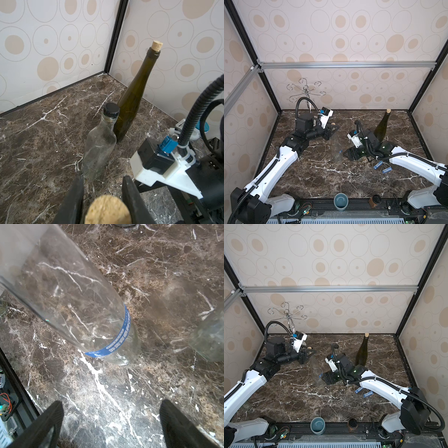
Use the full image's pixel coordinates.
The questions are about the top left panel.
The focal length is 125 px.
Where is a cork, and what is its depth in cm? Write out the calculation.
Pixel: (107, 210)
Edge pixels: (88, 209), (128, 209)
Apparent size = 128 - 88 = 40 px
Real size ≈ 2.0 cm
Depth = focal length * real size / apparent size = 125 * 2.0 / 40 = 6.2 cm
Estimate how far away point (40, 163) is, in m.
0.388
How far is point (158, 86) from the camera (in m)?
0.723
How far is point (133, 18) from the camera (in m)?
0.666
